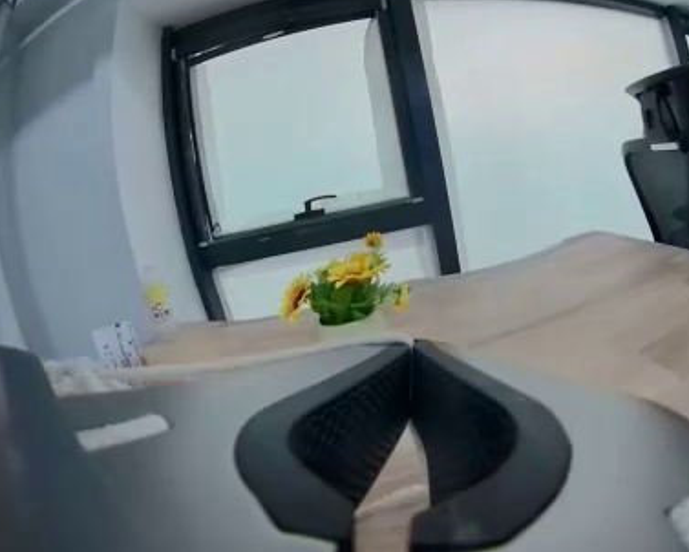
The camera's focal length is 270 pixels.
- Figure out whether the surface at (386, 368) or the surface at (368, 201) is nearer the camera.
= surface at (386, 368)
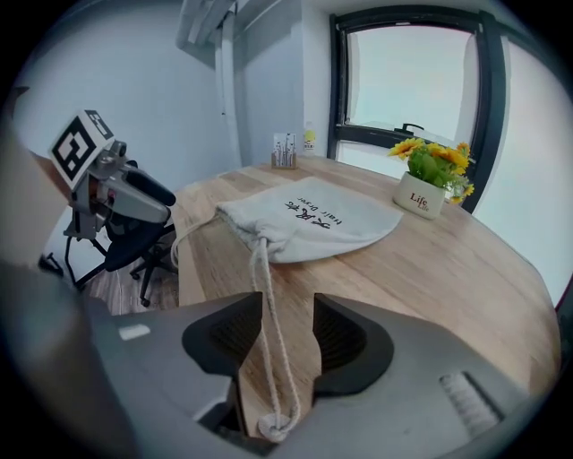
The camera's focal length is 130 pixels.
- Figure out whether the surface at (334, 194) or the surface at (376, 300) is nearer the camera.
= surface at (376, 300)
